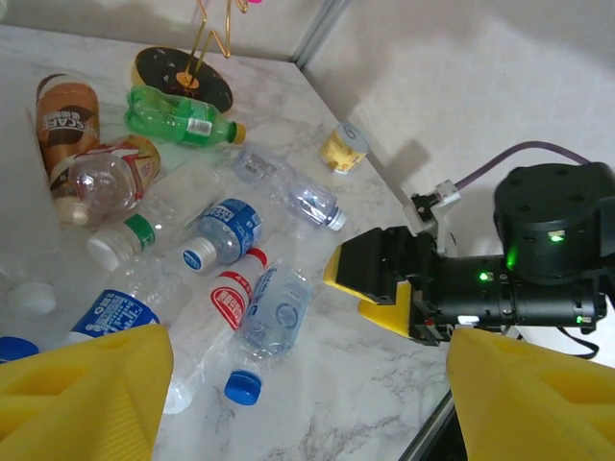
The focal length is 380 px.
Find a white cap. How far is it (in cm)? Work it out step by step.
Location: (33, 297)
Edges: (30, 282), (30, 313)
Size in the image = 313 − 282 = 31 px
Physical size ≈ 2.4 cm
Distance from the camera = focal length × physical size / size in the image = 380 × 2.4 / 31 = 29.4 cm
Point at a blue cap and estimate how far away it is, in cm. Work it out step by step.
Location: (242, 388)
Edges: (237, 403), (250, 371)
Size in the image = √((250 − 237)² + (403 − 371)²) = 35 px
Physical size ≈ 3.1 cm
Distance from the camera = focal length × physical size / size in the image = 380 × 3.1 / 35 = 33.7 cm
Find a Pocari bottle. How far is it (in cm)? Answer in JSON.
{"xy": [144, 293], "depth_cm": 32.5}
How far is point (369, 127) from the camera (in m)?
0.845
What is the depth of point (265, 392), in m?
0.389
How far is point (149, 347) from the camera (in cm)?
8.4
